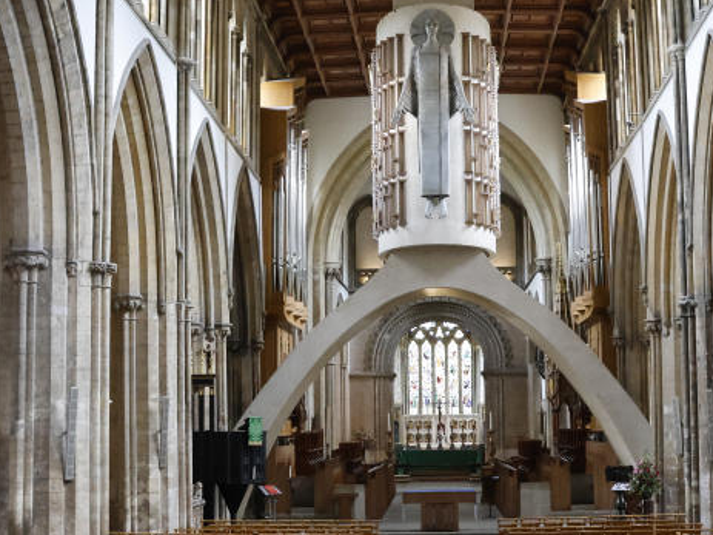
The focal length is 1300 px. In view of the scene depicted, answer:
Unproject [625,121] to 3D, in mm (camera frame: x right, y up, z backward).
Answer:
(5823, 3158, -27700)

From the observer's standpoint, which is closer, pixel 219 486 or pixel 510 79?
pixel 219 486

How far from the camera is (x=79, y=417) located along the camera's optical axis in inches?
613

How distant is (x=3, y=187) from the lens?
610 inches

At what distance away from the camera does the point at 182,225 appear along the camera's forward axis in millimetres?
20836

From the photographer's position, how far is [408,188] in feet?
81.9

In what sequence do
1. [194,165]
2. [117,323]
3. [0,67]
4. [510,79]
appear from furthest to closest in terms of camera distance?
[510,79] → [194,165] → [117,323] → [0,67]

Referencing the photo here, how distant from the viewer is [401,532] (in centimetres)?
2542

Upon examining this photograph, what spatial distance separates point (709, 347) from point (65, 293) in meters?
10.3

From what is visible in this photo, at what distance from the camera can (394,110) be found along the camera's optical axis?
81.8 feet

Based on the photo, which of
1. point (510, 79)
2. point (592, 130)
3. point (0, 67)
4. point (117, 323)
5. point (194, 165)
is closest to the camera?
point (0, 67)

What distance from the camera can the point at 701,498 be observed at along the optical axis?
2072cm

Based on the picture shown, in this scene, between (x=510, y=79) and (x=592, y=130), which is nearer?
(x=592, y=130)

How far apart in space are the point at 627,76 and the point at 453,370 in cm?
2038

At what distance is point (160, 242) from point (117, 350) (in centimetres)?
187

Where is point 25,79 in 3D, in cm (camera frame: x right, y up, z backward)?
(-387, 220, -1520)

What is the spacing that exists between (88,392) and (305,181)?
786 inches

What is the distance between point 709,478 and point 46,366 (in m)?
10.6

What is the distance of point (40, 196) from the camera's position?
15519mm

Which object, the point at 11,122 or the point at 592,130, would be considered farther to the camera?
the point at 592,130

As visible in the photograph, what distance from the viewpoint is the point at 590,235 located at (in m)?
31.1

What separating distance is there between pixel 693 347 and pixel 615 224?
8069 millimetres

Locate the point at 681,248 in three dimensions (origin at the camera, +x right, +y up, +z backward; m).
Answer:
(5.42, 0.31, -21.45)
